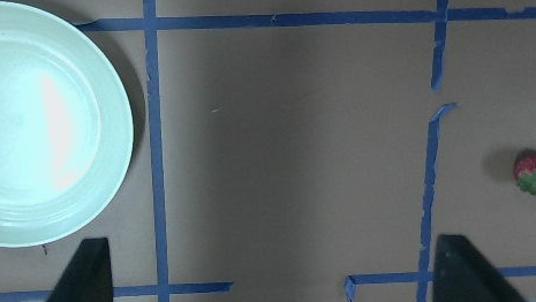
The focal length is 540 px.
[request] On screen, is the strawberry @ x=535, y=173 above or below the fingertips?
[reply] Above.
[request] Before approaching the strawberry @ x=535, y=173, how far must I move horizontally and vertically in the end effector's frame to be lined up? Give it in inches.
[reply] 9.3 inches right / 2.6 inches down.
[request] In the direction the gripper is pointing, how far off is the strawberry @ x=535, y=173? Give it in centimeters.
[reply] Roughly 28.9 centimeters.
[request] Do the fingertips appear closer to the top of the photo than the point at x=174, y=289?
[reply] Yes.
